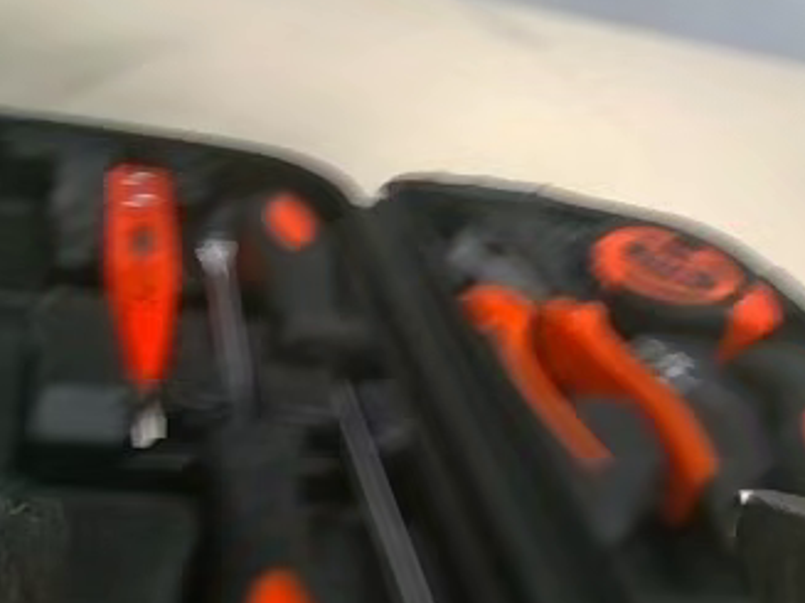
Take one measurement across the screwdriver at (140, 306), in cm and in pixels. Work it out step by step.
Real span ≈ 1.6 cm
Endpoints: (112, 306), (178, 306)
Span in the image = 178 - 112 = 66 px
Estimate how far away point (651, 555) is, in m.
0.207
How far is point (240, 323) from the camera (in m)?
0.238
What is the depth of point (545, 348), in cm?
27.0
